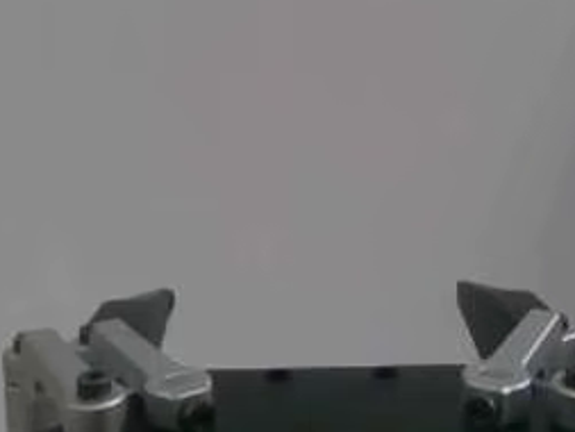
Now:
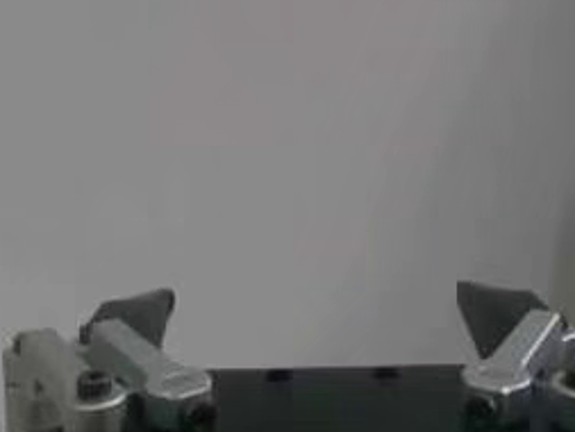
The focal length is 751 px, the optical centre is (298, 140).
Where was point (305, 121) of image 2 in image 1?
[409, 176]
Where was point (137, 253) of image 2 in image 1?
[247, 322]
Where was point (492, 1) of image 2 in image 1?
out of view
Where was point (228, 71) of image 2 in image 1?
[327, 131]
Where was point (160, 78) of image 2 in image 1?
[260, 143]
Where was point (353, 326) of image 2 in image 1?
hidden
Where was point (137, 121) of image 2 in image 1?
[240, 188]
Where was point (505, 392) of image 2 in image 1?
on the gripper
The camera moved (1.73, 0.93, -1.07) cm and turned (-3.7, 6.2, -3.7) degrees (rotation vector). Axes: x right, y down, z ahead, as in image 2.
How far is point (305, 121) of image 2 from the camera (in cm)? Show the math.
Match in image 1: (409, 176)
Lens distortion: small
Without the rotation = (409, 176) rotated by (3.7, -6.2, 3.7) degrees = (326, 132)
Parallax in x = 326 − 305 = 21 px
Pixels from centre = 326 − 298 = 28 px
Depth = (focal length × move right − pixels from centre × move ahead) / parallax = (751 × 1.73 − 28 × (-1.07)) / 21 = (1299.23 − (-29.96)) / 21 = 1329.19 / 21 = 63.3 cm
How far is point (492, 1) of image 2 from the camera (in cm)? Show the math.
Match in image 1: out of view, so can't triangulate
Depth ≈ 66.6 cm
